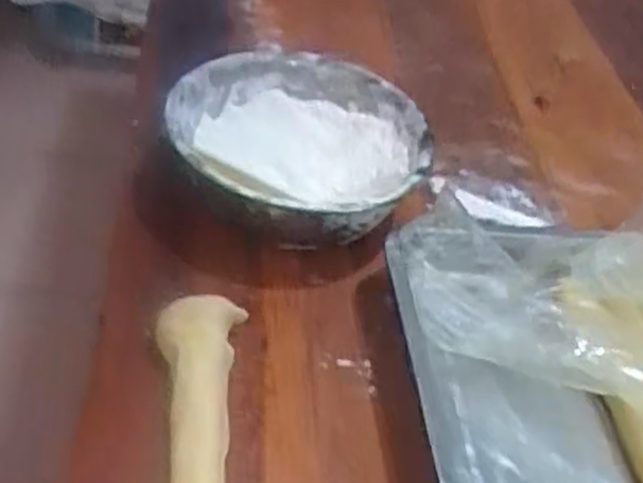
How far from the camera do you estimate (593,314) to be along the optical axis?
25.19 inches

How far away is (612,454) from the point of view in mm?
564

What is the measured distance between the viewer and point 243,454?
544 millimetres

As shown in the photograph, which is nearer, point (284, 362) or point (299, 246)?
point (284, 362)

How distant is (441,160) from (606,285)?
221 mm

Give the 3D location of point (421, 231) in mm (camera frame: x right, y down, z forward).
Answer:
(80, -8, 657)

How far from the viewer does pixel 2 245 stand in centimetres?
146.6

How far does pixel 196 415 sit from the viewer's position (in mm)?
530

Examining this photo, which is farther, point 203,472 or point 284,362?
point 284,362

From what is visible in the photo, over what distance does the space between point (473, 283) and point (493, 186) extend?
0.180m

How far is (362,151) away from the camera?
0.794 meters

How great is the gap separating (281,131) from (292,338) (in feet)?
0.856

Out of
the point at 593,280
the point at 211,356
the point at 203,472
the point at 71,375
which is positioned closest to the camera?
the point at 203,472

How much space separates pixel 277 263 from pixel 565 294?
0.773ft

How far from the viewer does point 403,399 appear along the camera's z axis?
0.598 meters

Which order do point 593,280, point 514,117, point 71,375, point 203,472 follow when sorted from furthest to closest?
1. point 71,375
2. point 514,117
3. point 593,280
4. point 203,472

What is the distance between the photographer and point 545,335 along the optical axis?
23.48 inches

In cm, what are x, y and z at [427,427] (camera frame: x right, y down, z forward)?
(7.4, 13.1, 57.5)

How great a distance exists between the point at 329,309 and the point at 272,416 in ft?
0.362

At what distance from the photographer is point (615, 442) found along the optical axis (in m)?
0.565

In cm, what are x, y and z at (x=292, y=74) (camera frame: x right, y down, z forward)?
(-2.8, -15.8, 77.8)

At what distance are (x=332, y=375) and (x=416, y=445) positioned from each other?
83 millimetres

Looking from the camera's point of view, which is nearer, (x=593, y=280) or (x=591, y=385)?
(x=591, y=385)
